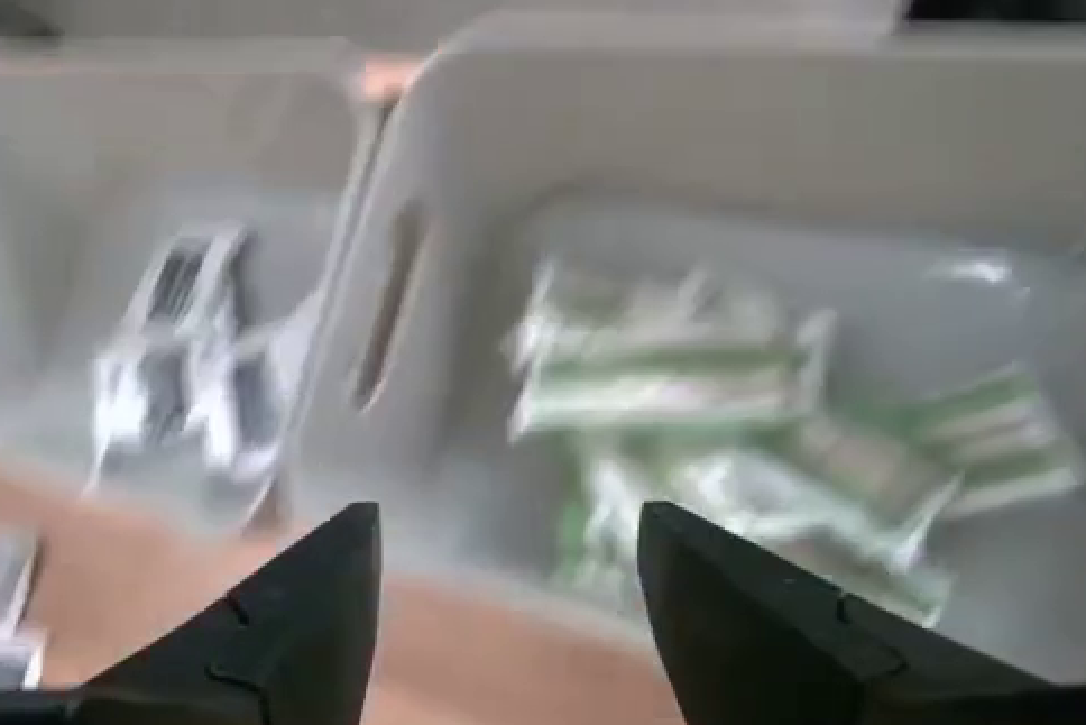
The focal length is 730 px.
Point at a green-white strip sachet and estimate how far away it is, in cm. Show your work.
Location: (983, 425)
Edges: (968, 384), (1016, 503)
Apparent size = √((1016 − 968)² + (503 − 384)²) = 128 px
Physical size ≈ 3.2 cm
Depth = focal length × physical size ÷ apparent size = 730 × 3.2 ÷ 128 = 18.2 cm
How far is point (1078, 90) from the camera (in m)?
0.143
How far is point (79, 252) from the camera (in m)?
0.318
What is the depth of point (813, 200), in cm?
20.6
